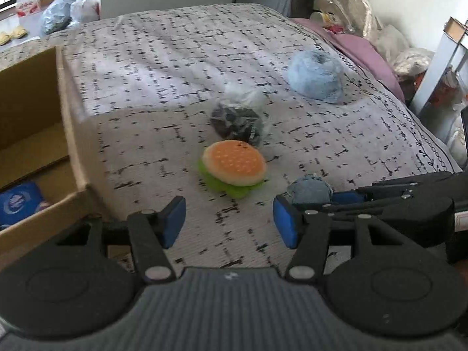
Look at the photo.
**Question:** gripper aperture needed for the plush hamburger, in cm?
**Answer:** 6.0

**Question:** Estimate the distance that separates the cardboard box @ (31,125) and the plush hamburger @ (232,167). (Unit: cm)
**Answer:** 24.7

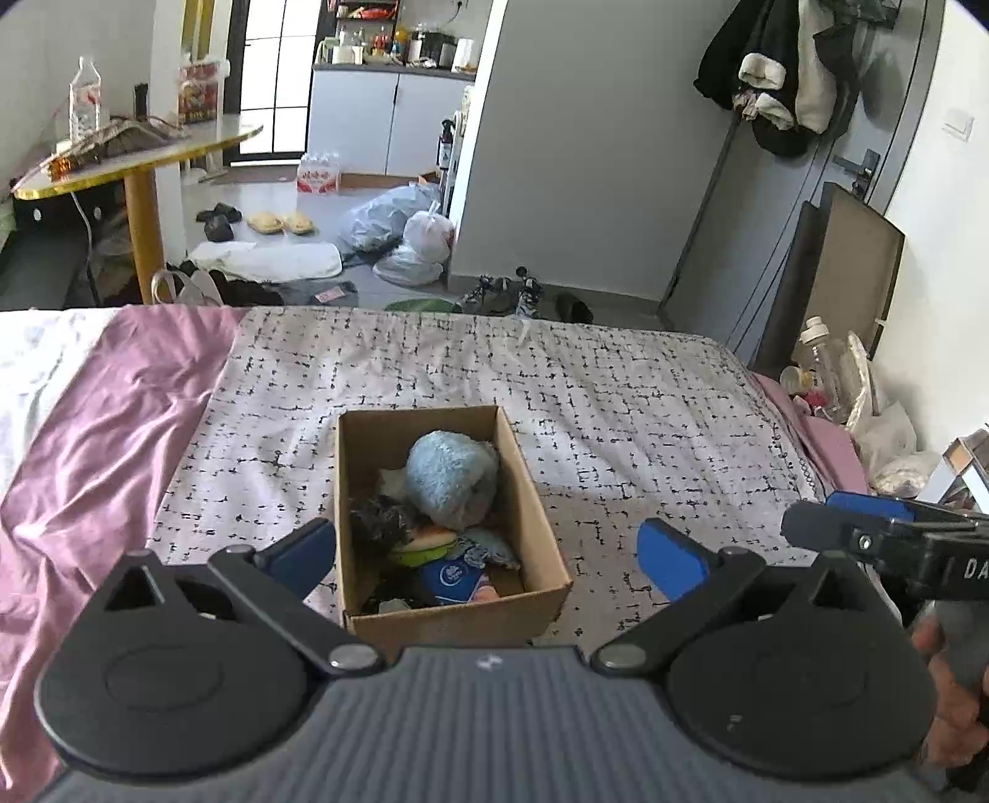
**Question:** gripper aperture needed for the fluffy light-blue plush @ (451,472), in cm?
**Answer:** 8.5

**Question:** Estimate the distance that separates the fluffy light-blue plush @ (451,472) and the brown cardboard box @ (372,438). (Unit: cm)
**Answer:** 9.8

